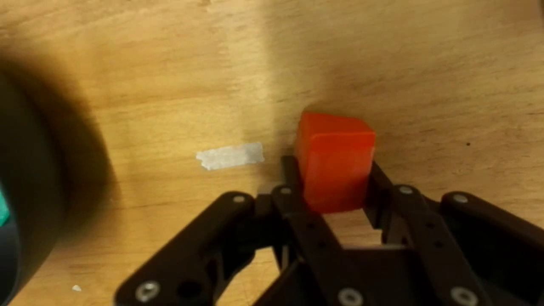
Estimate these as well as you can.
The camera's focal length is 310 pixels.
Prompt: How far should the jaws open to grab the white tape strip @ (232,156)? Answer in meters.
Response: 0.013 m

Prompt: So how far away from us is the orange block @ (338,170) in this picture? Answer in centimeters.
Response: 14.0 cm

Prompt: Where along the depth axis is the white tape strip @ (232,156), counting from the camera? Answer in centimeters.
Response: 18.7 cm

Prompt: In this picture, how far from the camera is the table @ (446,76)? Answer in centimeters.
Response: 15.2 cm

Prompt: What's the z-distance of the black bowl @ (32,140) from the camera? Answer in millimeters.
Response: 160 mm

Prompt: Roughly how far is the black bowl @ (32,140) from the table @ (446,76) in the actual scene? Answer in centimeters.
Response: 21.0 cm

